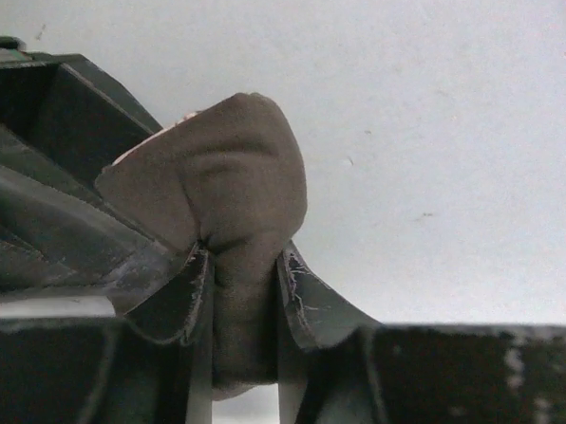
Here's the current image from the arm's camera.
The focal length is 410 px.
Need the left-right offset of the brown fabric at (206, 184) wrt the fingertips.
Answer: 1.3 cm left.
